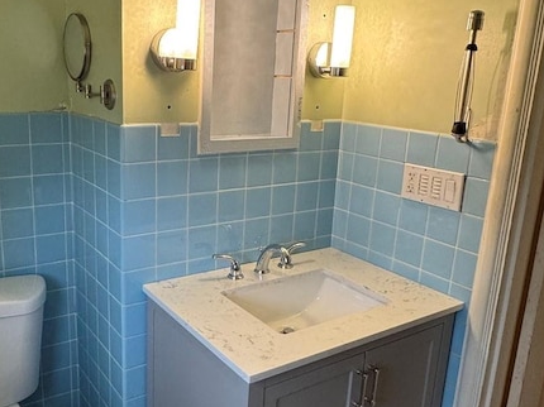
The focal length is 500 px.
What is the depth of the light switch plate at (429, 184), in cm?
154.1
